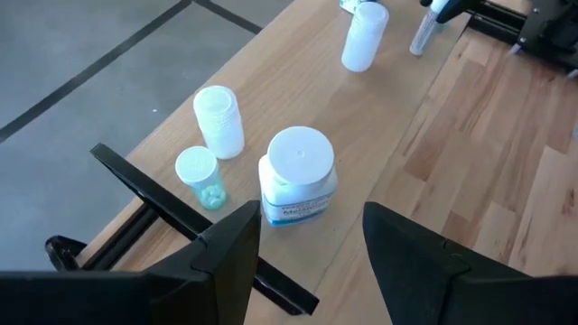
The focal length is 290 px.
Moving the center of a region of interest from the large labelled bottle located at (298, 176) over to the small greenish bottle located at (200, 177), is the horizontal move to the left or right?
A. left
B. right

A.

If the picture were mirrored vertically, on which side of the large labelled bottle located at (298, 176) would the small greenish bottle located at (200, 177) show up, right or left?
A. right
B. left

B.

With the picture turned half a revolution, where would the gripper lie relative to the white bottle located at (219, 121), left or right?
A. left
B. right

A.

